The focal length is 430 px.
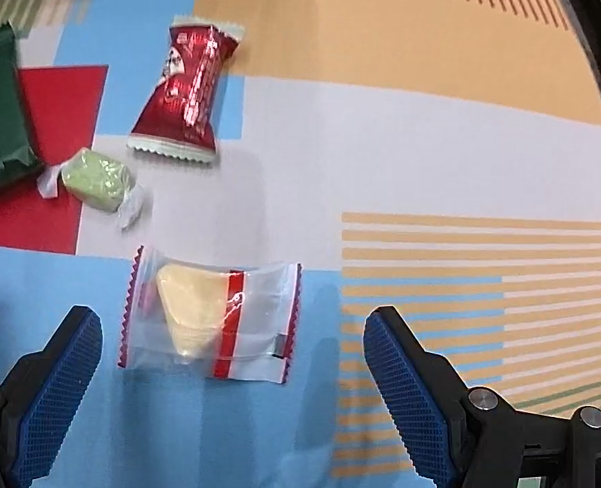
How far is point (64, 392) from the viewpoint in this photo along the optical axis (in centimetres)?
8.5

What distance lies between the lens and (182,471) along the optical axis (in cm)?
13.7

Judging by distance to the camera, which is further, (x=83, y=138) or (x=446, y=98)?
(x=446, y=98)

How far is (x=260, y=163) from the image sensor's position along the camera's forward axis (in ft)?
0.538

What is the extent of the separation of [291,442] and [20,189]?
0.146 metres

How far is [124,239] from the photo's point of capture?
0.492ft

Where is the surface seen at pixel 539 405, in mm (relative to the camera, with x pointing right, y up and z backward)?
(112, -76, -163)

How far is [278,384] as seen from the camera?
0.149 metres

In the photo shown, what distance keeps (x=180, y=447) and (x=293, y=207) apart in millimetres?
100

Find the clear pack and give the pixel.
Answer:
(209,319)

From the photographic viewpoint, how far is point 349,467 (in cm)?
14.7

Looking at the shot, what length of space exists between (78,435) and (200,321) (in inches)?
2.64

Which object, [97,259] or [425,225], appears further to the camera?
[425,225]

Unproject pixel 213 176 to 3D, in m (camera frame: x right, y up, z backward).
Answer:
(-0.033, 0.026, -0.160)

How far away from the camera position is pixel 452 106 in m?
0.185

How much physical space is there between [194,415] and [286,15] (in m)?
0.178

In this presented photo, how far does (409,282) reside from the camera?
16.4 centimetres

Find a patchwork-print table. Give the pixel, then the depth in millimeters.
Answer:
[400,50], 187 millimeters

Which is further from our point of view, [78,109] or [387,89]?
[387,89]
